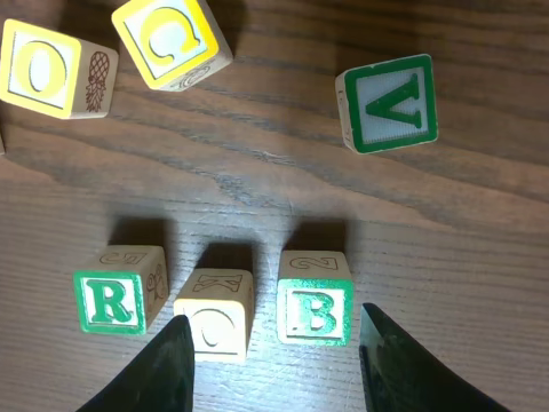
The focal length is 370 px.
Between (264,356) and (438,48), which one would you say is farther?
(264,356)

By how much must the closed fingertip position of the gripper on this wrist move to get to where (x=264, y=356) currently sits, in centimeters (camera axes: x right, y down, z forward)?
(-0.2, 4.4, 9.7)

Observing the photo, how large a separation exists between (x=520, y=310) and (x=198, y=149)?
16.9cm

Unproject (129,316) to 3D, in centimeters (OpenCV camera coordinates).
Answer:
(-6.2, 4.7, 15.6)

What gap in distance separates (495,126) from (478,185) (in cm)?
2.6

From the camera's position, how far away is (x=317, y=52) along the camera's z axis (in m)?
0.154

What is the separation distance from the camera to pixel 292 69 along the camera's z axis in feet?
0.511

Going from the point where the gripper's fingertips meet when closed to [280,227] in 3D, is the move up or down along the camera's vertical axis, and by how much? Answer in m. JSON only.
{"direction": "up", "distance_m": 0.025}

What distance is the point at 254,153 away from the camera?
6.53 inches

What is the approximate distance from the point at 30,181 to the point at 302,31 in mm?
145

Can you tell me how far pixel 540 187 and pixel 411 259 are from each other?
0.062 metres

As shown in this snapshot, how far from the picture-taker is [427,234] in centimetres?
17.0

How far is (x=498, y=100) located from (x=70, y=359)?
24.7 centimetres

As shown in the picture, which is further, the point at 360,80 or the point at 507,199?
the point at 507,199

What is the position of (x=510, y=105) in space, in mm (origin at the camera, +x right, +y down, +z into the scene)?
(98, -41, 154)

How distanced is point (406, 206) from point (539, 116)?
0.210 feet

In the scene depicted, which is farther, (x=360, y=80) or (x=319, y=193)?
(x=319, y=193)

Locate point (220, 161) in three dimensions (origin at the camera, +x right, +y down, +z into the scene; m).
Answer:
(-0.025, -0.020, 0.168)

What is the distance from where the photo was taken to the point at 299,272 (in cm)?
15.0

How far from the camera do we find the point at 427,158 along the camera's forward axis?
162 mm

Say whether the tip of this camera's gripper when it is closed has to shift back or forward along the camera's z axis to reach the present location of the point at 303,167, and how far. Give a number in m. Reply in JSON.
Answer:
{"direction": "forward", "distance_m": 0.071}

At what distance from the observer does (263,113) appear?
161 millimetres

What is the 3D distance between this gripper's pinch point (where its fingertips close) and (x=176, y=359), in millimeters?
24

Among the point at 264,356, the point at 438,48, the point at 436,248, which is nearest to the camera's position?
the point at 438,48

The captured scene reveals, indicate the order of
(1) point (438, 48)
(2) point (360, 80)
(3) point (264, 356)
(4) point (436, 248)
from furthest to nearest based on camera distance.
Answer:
(3) point (264, 356) → (4) point (436, 248) → (1) point (438, 48) → (2) point (360, 80)

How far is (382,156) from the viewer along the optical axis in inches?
6.40

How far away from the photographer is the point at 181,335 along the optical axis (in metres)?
0.083
